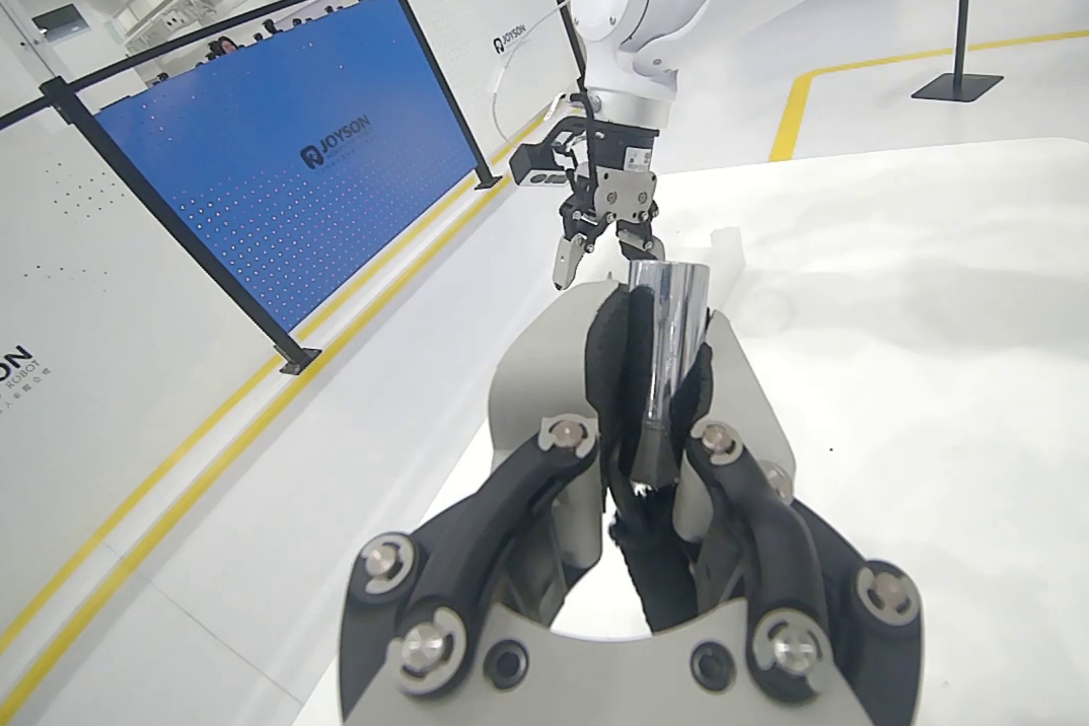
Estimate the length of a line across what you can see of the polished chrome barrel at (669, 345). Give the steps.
True size ~ 5.0 cm
Edges: (669, 262), (669, 485)
Size in pixels = 485 - 262 = 223 px
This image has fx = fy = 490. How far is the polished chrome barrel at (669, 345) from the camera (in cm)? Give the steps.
Distance from the camera = focal length * true size / size in pixels = 490 * 5.0 / 223 = 11.0 cm
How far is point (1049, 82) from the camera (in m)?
1.92
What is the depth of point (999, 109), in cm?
187.4
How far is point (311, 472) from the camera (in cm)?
144.5
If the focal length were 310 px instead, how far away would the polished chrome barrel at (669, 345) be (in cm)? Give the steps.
Distance from the camera = focal length * true size / size in pixels = 310 * 5.0 / 223 = 7.0 cm
